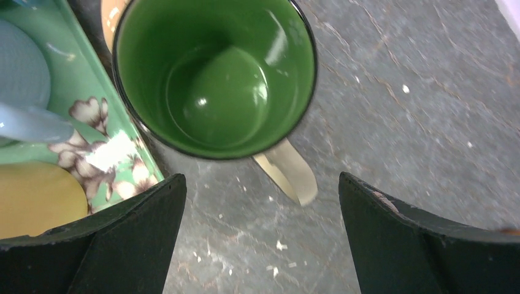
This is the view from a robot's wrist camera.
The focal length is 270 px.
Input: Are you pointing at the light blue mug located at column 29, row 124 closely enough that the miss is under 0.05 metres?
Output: No.
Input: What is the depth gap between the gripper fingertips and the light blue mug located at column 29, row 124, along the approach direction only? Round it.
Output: Around 0.03 metres.
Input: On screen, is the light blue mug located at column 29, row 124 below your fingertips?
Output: No.
